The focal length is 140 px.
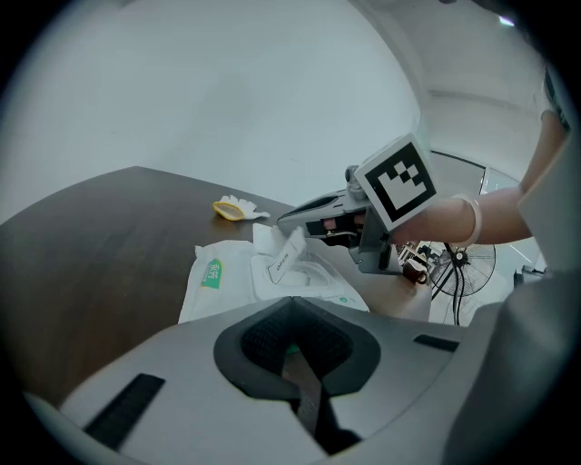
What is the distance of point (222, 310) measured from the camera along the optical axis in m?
0.102

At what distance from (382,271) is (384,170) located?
14.1cm

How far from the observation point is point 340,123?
75.2 cm

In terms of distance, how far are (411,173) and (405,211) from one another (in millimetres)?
32

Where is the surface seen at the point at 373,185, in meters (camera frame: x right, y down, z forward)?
(0.070, -0.039, 0.105)

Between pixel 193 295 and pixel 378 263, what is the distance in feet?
0.730

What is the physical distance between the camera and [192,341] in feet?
0.130

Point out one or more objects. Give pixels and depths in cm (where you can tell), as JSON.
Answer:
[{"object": "white wet wipes pack", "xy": [222, 281], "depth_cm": 11.9}, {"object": "fan", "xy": [465, 272]}]

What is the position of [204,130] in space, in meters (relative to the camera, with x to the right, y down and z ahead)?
(-0.392, -0.453, 0.471)

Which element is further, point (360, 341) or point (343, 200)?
point (343, 200)

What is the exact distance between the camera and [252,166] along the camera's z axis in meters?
0.655

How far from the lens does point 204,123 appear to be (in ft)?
1.500

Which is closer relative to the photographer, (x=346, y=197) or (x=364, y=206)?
(x=364, y=206)

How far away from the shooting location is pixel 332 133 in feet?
2.497

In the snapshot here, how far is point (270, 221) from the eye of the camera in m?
0.416

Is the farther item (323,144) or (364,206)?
(323,144)

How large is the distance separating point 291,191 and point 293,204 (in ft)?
0.301

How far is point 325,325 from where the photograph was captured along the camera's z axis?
68 mm
